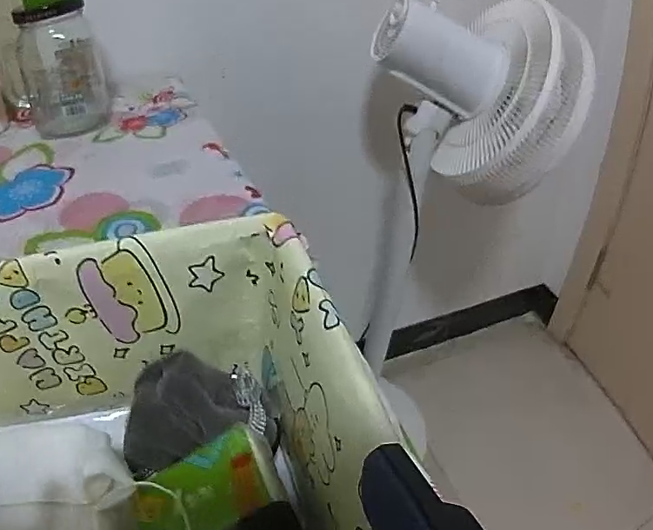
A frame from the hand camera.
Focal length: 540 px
viewer distance to point column 512, row 428 = 111 centimetres
point column 85, row 50 camera depth = 45 centimetres
range point column 272, row 241 to point column 525, row 304 = 127 centimetres
distance from camera to point column 272, row 241 = 19 centimetres
point column 218, row 96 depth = 68 centimetres
point column 468, row 233 observed depth = 107 centimetres
